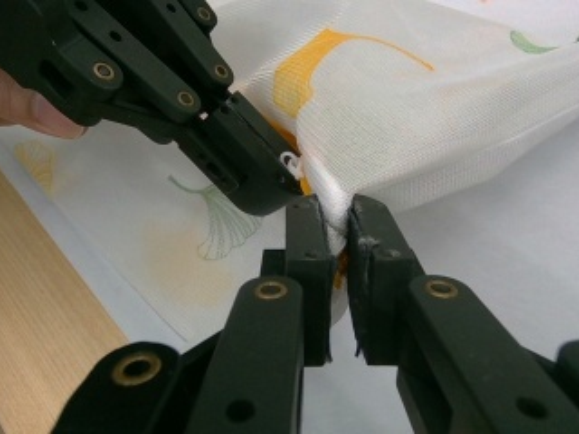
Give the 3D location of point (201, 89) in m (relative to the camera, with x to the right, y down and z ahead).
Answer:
(-0.029, -0.043, 0.133)

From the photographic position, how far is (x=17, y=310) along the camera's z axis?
0.220 metres

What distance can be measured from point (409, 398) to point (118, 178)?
7.91 inches

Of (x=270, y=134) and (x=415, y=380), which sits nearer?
(x=415, y=380)

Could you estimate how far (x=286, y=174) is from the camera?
0.119 meters

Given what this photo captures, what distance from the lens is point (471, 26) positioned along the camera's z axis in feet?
0.606

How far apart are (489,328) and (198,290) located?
14.5cm

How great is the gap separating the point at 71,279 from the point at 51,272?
1.5cm

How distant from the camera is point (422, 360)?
6.9 cm

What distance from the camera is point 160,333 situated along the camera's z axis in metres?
0.183

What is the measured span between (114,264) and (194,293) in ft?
0.160

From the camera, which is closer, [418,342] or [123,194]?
[418,342]

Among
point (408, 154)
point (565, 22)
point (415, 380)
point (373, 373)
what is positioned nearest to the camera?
point (415, 380)

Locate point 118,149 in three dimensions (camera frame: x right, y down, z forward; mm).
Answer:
(-99, -39, 232)

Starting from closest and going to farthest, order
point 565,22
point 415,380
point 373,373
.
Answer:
point 415,380 → point 373,373 → point 565,22

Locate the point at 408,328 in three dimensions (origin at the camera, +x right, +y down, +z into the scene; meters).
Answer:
(0.023, 0.021, 0.074)

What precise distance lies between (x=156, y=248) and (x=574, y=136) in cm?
20.5

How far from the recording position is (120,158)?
230 millimetres

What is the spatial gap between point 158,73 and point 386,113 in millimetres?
68

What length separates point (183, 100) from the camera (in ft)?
0.393

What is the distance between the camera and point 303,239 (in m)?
0.083

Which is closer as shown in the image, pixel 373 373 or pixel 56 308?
pixel 373 373

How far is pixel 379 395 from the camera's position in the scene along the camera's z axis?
148 mm
